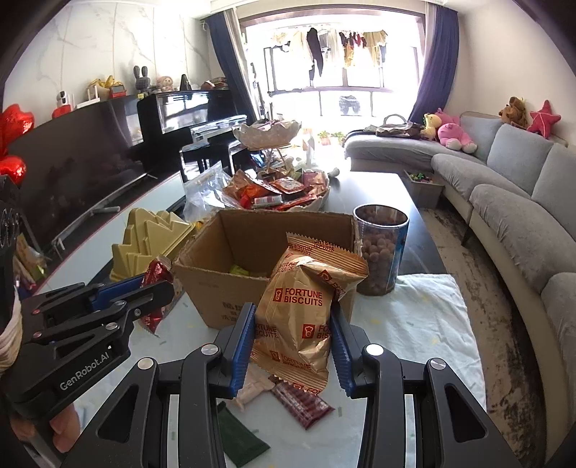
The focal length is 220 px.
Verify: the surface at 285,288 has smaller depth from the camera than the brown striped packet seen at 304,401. Yep
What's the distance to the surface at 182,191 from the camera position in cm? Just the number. 160.6
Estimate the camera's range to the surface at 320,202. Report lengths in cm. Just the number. 49.7
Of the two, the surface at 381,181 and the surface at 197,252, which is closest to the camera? surface at 197,252
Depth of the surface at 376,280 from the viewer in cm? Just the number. 36.1
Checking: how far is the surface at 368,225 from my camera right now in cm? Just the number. 31.8
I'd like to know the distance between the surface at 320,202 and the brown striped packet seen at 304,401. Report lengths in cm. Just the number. 40.1
